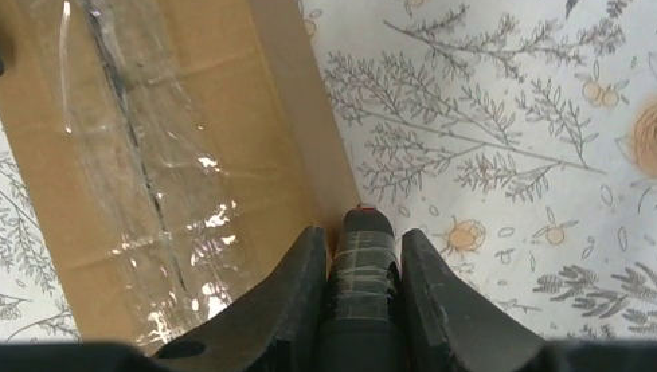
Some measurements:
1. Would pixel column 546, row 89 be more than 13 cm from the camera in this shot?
yes
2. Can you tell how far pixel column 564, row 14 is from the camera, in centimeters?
28.4 cm
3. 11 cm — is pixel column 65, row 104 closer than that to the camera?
no
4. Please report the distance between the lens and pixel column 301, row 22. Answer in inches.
11.5 in
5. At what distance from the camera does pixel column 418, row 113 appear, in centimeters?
30.1 cm
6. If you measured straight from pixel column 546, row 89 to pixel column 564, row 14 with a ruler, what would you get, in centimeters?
3.9 cm
